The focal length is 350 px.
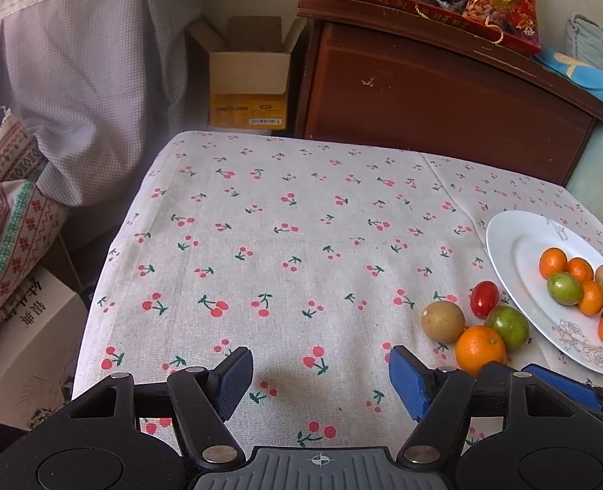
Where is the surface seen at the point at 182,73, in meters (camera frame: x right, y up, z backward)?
(-0.176, 0.253, -0.441)

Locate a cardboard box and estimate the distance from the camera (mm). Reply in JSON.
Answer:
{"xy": [249, 74], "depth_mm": 476}

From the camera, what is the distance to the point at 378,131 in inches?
16.23

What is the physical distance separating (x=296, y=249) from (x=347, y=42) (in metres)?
0.261

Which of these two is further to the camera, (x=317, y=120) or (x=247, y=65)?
(x=247, y=65)

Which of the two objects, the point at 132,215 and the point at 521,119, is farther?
the point at 521,119

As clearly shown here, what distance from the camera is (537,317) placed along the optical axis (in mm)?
203

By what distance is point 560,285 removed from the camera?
0.219 meters

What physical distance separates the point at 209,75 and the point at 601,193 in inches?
24.94

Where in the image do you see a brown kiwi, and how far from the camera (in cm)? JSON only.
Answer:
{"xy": [443, 322], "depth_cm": 18.5}

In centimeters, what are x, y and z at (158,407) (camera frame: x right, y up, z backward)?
(-4.3, -4.7, -8.7)

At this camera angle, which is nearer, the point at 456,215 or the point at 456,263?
the point at 456,263

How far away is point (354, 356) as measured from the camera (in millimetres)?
182

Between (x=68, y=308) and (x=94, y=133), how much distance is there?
0.218m

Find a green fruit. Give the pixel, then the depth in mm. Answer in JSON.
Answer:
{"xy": [507, 327], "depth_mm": 183}

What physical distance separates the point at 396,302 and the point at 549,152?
41.8cm

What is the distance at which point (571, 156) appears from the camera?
1.376 ft

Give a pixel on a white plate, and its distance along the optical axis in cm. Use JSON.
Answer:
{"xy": [504, 246], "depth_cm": 26.7}

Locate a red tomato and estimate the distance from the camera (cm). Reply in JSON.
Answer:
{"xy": [483, 298], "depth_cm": 21.1}

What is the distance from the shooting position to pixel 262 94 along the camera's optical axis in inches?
20.01

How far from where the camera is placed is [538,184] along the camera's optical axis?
422mm

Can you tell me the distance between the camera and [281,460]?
0.053m
